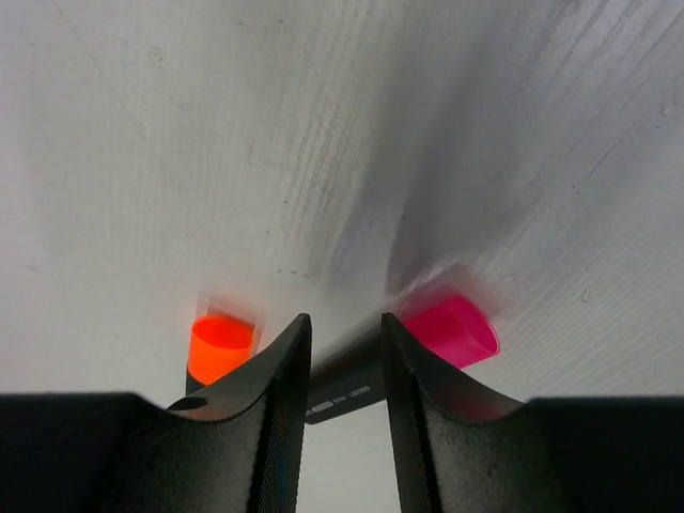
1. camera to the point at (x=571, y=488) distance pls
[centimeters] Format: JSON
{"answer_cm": 3.0}
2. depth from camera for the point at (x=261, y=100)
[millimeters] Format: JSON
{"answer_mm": 120}
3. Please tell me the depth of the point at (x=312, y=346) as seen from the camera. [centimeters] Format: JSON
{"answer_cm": 18.3}
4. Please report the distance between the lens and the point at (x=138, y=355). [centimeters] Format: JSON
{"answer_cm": 21.9}
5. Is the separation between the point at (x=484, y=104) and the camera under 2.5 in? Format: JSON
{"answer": false}
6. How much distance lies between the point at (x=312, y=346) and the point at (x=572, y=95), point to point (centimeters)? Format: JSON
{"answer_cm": 13.2}
